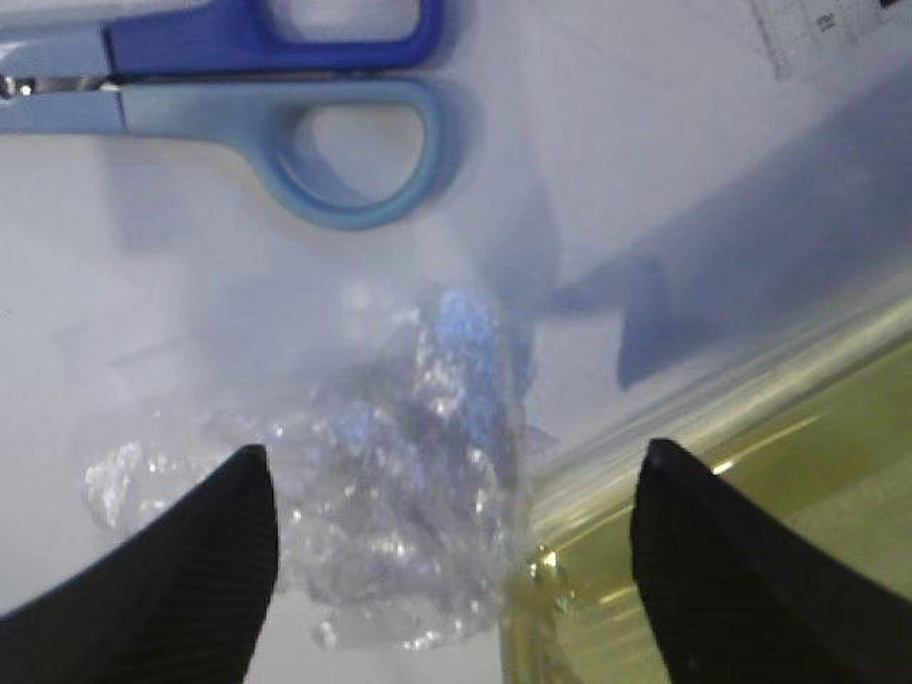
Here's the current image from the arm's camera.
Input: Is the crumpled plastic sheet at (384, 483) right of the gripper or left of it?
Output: Left
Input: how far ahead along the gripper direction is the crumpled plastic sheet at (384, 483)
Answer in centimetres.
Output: Roughly 2.9 cm
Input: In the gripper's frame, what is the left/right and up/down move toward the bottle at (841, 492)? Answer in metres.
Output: 0.088 m to the right, 0.029 m down
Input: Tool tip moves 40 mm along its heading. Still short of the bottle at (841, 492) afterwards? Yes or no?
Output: No
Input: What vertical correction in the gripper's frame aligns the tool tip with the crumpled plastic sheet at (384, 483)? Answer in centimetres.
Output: 2.7 cm down
